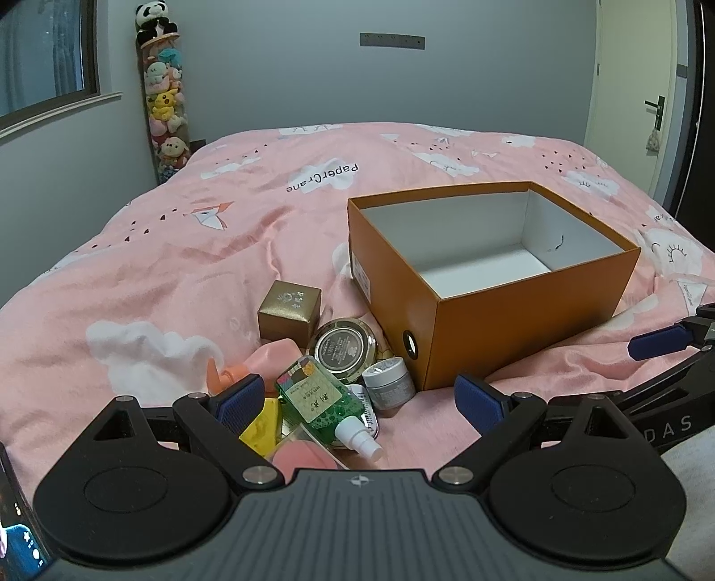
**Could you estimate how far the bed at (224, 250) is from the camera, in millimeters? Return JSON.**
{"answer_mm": 446}

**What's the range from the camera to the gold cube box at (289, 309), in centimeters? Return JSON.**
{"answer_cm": 35.3}

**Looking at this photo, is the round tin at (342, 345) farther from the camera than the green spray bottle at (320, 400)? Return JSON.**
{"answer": true}

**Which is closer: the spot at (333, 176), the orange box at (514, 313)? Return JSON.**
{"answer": "orange box at (514, 313)"}

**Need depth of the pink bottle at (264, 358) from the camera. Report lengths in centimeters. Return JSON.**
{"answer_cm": 31.0}

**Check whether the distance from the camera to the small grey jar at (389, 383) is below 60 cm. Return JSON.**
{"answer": true}

